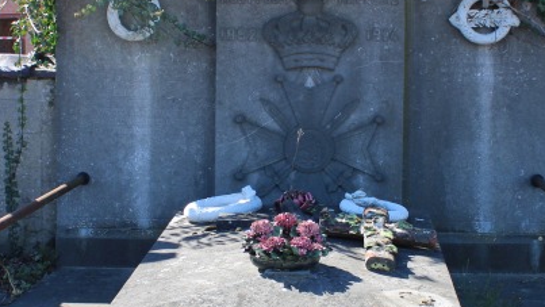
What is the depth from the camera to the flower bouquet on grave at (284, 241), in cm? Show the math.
Edges: (242, 244), (326, 244)
Real size parallel to the image plane ≈ 39.8 cm
Size in pixels = 326 - 242 = 84 px
Focal length ≈ 980 px
Depth = focal length × real size / size in pixels = 980 × 39.8 / 84 = 464.3 cm
